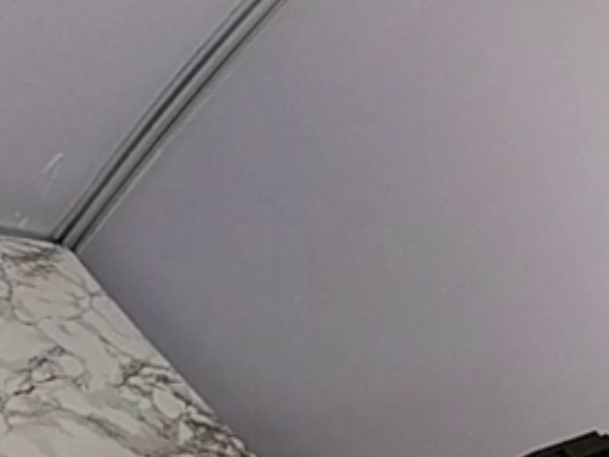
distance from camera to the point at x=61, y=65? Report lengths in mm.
About 753 mm.

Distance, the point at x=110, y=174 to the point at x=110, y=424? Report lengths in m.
Best guess: 0.393 m.

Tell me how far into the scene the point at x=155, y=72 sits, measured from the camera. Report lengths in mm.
The camera is 884 mm from the point at x=155, y=72.

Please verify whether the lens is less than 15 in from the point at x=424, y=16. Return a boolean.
False

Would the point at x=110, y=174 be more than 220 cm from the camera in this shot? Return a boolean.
False

